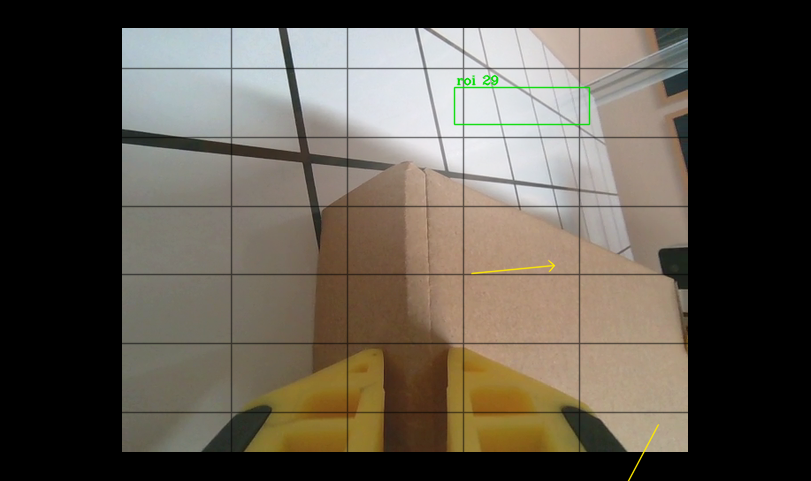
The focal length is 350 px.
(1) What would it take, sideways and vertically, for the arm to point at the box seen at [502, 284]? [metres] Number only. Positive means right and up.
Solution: [0.032, 0.006]
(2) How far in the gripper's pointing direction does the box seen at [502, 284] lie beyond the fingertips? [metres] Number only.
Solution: 0.031
